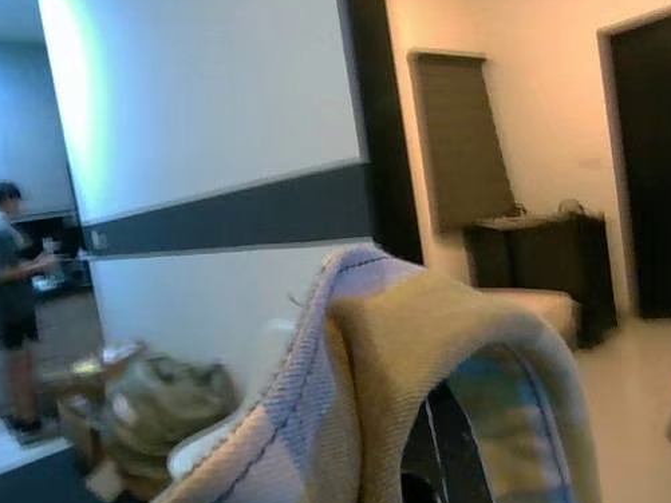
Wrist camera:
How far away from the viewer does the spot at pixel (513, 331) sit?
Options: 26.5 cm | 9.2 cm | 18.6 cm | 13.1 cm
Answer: 9.2 cm
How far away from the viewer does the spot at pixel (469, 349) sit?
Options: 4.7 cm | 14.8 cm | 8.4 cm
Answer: 8.4 cm
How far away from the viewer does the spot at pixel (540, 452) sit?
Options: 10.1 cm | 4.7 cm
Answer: 10.1 cm
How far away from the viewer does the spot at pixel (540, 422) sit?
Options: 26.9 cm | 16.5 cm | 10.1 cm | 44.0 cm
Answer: 10.1 cm
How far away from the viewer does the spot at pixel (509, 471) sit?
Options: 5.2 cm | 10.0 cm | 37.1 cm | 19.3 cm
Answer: 10.0 cm
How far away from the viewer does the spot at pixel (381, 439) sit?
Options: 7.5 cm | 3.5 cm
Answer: 7.5 cm
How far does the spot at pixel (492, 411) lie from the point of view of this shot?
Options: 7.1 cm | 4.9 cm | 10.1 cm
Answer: 10.1 cm
